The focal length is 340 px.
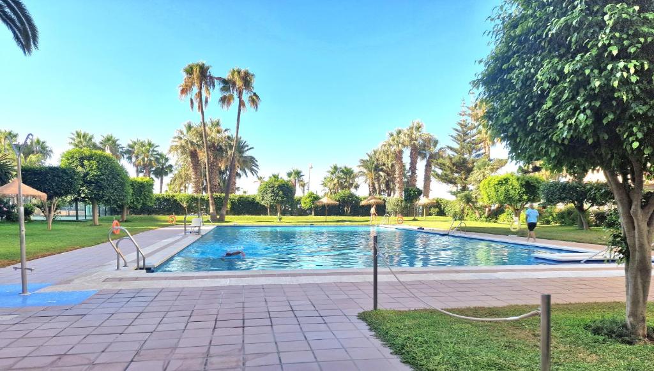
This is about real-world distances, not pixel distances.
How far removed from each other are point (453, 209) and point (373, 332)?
30.6 m

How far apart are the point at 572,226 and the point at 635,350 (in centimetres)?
2013

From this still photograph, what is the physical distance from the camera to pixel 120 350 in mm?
3191

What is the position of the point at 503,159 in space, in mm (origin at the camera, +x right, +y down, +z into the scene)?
(17789, -2606, 34688)

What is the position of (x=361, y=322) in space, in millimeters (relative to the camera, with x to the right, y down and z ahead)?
(394, 1586, 3969)

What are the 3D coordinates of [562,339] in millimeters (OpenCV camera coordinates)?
(2324, 1523, 3400)

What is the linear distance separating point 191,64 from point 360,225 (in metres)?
17.6

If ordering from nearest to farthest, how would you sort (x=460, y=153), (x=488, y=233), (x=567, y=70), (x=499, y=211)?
(x=567, y=70) → (x=488, y=233) → (x=499, y=211) → (x=460, y=153)

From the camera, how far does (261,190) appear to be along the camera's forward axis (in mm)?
29547

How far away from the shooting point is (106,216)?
34562 millimetres

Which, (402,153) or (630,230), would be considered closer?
(630,230)

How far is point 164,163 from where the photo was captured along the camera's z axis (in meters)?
47.2

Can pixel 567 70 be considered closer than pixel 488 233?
Yes

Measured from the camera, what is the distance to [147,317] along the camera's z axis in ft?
13.8

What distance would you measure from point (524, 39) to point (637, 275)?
2.63 metres

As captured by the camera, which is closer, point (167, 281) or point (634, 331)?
point (634, 331)

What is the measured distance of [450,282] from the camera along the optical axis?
6391 mm

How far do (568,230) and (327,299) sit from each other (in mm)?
17419

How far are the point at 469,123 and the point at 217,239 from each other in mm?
34581

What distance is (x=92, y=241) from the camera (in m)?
12.7

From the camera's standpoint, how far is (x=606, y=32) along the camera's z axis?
2.76 m

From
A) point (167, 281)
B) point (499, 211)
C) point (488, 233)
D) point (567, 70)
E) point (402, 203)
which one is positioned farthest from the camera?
point (402, 203)

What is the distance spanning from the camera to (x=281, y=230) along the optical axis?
21.9 m
